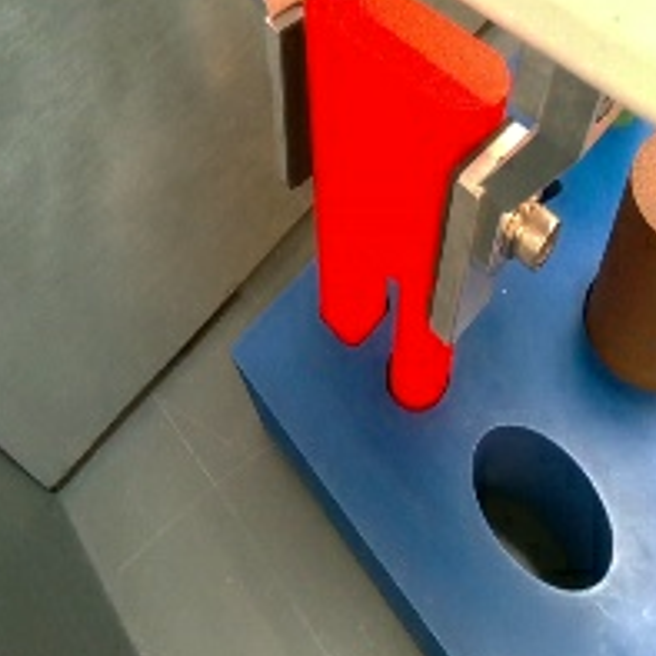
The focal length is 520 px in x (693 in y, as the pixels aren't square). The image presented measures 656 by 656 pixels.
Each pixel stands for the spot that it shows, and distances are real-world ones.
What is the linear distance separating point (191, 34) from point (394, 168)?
177mm

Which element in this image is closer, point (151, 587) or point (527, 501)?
point (527, 501)

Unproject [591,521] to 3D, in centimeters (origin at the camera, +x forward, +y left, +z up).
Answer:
(16.3, -8.4, -4.6)

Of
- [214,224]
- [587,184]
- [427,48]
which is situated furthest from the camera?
[214,224]

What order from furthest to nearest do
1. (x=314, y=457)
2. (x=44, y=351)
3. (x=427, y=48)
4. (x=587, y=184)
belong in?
(x=44, y=351), (x=587, y=184), (x=314, y=457), (x=427, y=48)

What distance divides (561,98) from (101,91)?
8.58 inches

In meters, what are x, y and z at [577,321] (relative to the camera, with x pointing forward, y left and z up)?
(0.183, -0.089, 0.002)

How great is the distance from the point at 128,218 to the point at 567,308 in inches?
7.67

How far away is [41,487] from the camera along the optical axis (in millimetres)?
238

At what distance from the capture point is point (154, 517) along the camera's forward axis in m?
0.231

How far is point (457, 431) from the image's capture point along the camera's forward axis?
17.2 centimetres

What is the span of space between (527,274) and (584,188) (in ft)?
0.140

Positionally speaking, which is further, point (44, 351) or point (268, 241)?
point (268, 241)

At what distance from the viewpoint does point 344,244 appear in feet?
0.511

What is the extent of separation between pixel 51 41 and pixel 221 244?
0.100 m

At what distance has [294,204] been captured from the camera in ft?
0.926

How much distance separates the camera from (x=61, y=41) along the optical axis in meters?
0.237

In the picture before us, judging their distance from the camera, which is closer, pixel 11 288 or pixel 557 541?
pixel 557 541

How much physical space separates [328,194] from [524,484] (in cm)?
11.0

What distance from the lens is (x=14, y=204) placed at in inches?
9.09

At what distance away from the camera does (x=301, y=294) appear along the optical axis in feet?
0.678

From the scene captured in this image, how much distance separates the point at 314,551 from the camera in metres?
0.212

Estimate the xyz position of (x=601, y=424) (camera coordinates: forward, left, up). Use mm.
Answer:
(164, -88, -23)
